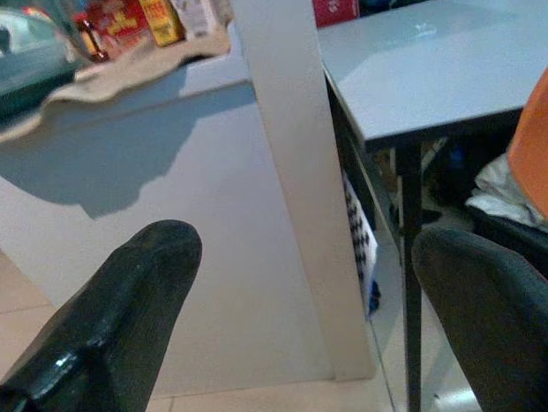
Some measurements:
The point at (461, 128) appears at a camera distance of 335 mm.
From the point at (188, 286) to the point at (461, 128) it is 324 mm.
distance from the point at (340, 270) to the point at (123, 316) is roughly 598 mm
Of the point at (334, 185) and the point at (340, 270), the lower depth value goes to the point at (334, 185).
The straight-line distance between the point at (334, 185) and the point at (334, 92) is 132 mm.
The estimated depth of the point at (411, 159) from the camera is 391 mm.
Relative to the camera, the point at (188, 286) sits at a depth of 99 mm.
The scene depth at the point at (334, 92) is 487 mm.
